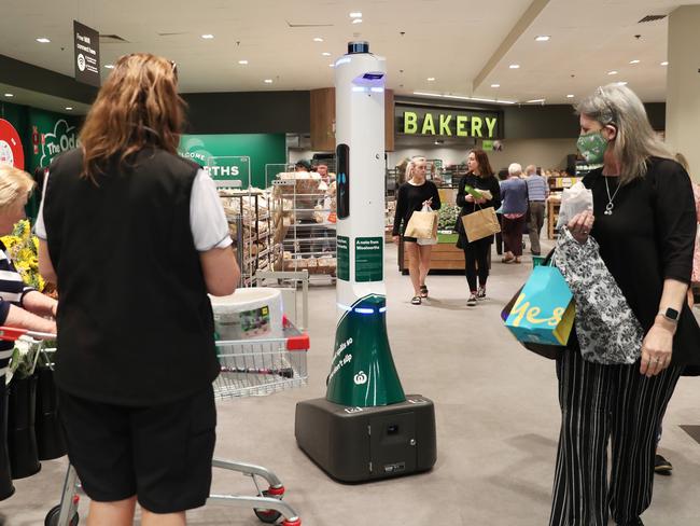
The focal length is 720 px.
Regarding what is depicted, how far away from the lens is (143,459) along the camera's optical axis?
1.53 metres

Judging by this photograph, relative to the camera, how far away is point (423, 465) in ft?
10.3

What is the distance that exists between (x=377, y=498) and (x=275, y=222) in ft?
19.4

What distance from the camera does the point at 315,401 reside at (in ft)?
10.7

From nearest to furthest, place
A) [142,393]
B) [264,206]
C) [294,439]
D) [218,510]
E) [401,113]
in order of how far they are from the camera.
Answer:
[142,393] → [218,510] → [294,439] → [264,206] → [401,113]

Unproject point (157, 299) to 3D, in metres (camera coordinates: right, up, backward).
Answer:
(-0.38, -0.07, -1.45)

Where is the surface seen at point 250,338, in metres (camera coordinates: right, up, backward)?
(-0.29, -0.22, -2.11)

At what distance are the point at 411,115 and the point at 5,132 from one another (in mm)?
14985

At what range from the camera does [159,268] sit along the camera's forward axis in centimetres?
144

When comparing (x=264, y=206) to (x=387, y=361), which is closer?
(x=387, y=361)

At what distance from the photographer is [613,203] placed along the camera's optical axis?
85.7 inches

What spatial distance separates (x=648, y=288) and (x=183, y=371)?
1395mm

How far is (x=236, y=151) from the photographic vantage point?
17.9 meters

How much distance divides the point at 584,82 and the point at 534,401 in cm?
1326

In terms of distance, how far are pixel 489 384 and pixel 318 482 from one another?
1823 mm

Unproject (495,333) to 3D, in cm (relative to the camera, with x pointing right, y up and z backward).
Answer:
(123, -60, -612)

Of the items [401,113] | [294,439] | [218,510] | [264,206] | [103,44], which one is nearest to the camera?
[218,510]

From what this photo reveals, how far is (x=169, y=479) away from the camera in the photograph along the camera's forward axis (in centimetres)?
153

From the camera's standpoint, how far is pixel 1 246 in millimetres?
2449

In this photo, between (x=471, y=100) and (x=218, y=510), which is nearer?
(x=218, y=510)

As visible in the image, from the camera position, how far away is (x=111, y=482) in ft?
5.14

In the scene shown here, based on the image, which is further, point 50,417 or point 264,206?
point 264,206

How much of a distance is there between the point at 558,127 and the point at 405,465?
19427mm
